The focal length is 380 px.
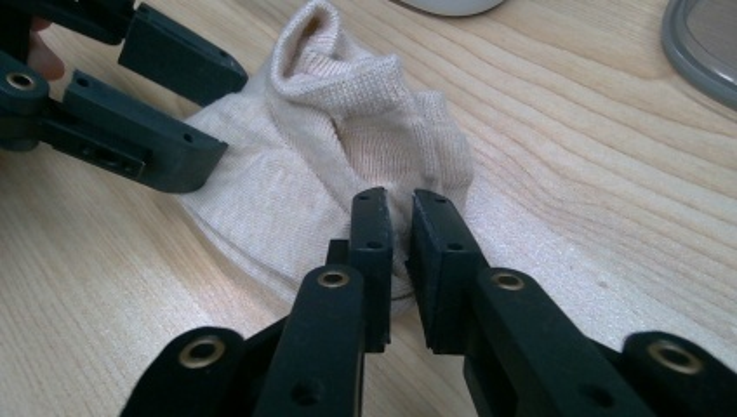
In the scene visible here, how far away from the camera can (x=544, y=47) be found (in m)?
0.147

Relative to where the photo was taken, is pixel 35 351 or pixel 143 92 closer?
pixel 35 351

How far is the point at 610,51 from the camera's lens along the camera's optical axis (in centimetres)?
14.2

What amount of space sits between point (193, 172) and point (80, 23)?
7.3cm

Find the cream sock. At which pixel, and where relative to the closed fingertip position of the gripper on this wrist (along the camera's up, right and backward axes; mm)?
[348, 148], offset (22, -14, 14)

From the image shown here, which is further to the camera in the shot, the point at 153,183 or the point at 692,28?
the point at 692,28

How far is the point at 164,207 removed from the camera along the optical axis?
13.4 centimetres

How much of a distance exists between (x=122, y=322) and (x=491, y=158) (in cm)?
13.0

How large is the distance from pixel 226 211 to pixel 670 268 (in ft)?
0.411

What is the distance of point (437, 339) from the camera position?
0.247 feet

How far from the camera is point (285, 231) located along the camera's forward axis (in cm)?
9.6

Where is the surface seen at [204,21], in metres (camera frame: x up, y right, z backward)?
(0.089, -0.078, -0.179)

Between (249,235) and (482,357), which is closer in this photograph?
(482,357)

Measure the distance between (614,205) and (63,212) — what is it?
0.624 ft

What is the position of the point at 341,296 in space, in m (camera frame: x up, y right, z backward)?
(-0.015, -0.004, -0.062)

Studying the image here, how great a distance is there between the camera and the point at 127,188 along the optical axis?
0.458ft

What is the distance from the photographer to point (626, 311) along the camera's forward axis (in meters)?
0.103

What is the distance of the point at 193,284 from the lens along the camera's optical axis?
0.121 meters
